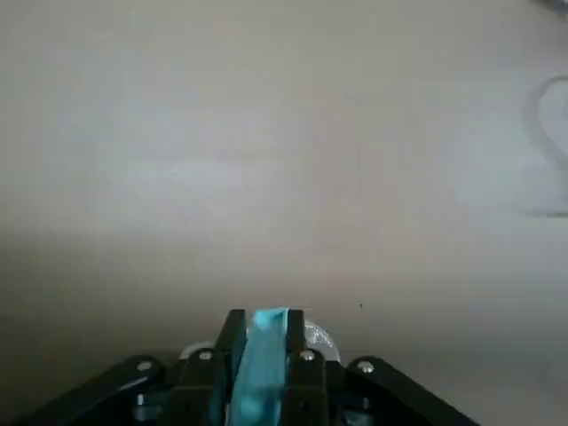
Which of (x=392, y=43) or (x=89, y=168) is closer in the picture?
(x=89, y=168)

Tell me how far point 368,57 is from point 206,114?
0.733 feet

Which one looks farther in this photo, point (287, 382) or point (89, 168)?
point (89, 168)

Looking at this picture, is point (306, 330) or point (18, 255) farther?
point (18, 255)

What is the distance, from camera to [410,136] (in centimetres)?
43.2

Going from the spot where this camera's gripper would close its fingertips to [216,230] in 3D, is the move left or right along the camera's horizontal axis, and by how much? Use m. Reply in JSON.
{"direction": "left", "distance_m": 0.075}

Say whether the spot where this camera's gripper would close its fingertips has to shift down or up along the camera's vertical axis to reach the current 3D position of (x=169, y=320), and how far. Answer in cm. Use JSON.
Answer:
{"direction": "down", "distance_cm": 6.8}

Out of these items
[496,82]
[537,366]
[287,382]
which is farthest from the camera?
[496,82]

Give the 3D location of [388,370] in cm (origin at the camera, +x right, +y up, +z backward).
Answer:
(3.0, -4.5, -10.2)

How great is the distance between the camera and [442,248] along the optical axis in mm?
413

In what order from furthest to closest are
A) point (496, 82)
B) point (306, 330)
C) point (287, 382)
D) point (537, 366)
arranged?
point (496, 82)
point (537, 366)
point (306, 330)
point (287, 382)

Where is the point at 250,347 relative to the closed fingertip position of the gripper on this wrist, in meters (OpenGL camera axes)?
(-0.008, -0.008, 0.000)

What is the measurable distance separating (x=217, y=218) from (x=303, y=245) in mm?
108

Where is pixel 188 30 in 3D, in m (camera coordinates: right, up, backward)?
(-0.127, 0.247, -0.450)

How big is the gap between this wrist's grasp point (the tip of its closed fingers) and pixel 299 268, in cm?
25.3

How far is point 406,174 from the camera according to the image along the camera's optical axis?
0.425 meters

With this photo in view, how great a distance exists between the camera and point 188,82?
17.29 inches

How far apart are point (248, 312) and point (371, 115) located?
28.6cm

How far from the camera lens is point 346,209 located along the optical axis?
1.372 ft

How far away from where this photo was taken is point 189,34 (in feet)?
1.473

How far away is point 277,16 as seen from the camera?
17.89 inches

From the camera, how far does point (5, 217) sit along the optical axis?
410 millimetres

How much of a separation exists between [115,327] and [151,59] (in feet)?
1.103

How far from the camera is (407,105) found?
0.439 m

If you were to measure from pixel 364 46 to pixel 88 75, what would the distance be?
0.359 m

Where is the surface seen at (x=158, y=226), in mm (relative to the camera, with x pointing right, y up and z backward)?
(-152, -11, -412)

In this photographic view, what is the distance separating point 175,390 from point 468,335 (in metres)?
0.403
